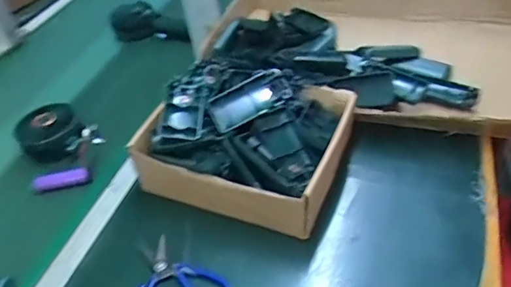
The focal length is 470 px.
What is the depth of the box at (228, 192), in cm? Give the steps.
Endpoints: (127, 144), (347, 142)
Physical span: about 26.3 cm
Span in the image = sqrt((347 - 127)^2 + (144 - 142)^2) = 220 px
Distance = focal length * physical span / span in the image = 470 * 26.3 / 220 = 56.2 cm
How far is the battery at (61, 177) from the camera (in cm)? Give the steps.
Endpoints: (31, 186), (90, 174)
Physical span: about 7.5 cm
Span in the image = sqrt((90 - 31)^2 + (186 - 174)^2) = 60 px
Distance = focal length * physical span / span in the image = 470 * 7.5 / 60 = 58.8 cm
